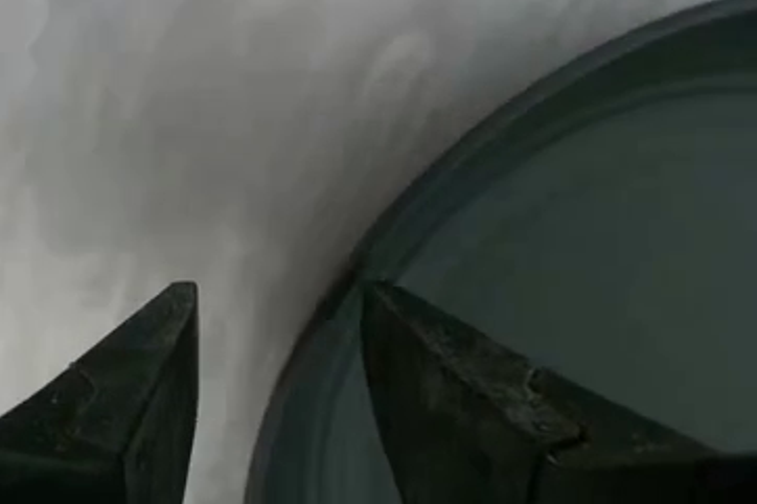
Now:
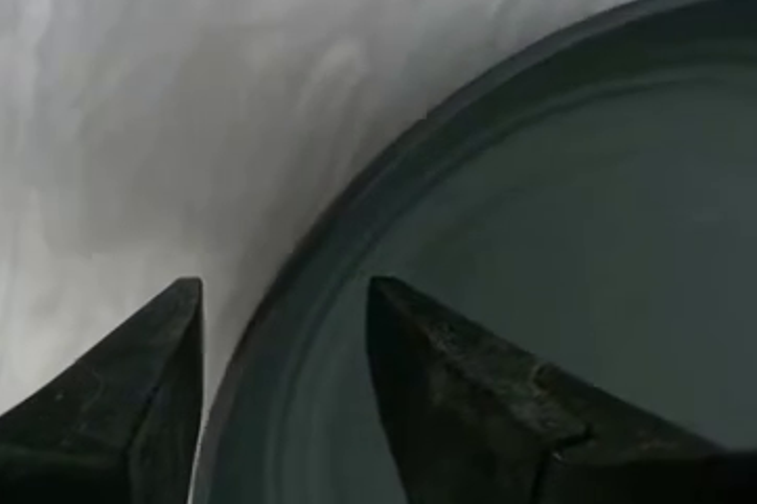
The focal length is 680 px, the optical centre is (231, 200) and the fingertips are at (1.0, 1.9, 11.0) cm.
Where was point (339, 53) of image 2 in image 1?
[401, 46]
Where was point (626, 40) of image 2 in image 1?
[683, 43]
